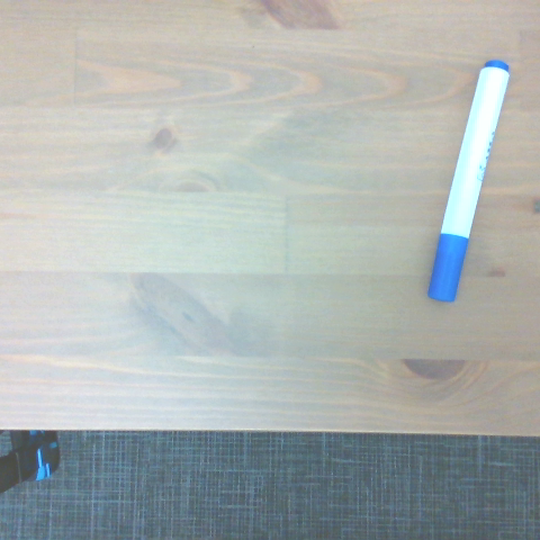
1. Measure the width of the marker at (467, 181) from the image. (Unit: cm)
1.5
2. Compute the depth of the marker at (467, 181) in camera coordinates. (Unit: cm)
36.7
